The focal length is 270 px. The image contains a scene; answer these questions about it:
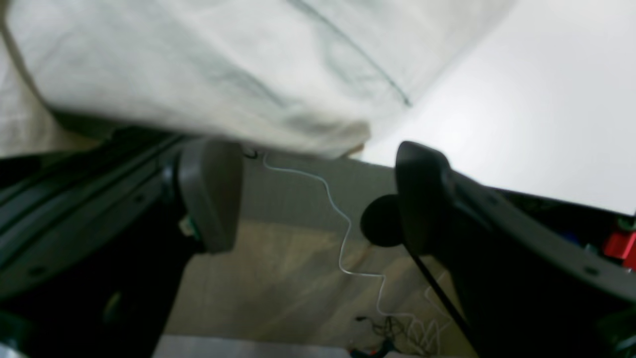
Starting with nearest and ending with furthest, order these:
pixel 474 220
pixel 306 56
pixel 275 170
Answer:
pixel 474 220
pixel 306 56
pixel 275 170

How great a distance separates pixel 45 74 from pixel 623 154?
304 millimetres

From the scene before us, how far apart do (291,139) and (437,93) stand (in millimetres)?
79

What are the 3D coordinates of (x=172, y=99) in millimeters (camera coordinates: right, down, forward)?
(-68, -37, 126)

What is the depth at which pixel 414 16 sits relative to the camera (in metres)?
0.13

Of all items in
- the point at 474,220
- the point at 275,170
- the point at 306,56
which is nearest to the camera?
the point at 474,220

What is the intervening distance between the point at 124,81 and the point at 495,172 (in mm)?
201

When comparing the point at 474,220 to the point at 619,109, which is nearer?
the point at 474,220

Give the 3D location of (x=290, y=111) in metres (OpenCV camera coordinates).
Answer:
(-0.014, -0.033, 0.134)

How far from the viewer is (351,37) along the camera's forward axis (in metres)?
0.13

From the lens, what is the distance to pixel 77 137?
0.410 feet

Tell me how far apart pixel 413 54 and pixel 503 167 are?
0.291ft

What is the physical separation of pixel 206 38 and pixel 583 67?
0.19 m

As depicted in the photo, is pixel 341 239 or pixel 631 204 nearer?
pixel 631 204

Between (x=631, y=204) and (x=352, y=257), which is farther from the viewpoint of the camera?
(x=352, y=257)

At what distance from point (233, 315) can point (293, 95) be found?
4.094ft

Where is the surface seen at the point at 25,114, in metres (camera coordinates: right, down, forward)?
(-0.128, -0.029, 0.117)

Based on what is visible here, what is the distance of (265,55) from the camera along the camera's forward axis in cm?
12.4

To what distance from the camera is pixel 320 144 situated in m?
0.14

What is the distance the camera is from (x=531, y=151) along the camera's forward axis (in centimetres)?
16.1

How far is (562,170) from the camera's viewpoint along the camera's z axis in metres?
0.16

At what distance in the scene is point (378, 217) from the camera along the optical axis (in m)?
1.05

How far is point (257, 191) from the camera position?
3.124 ft
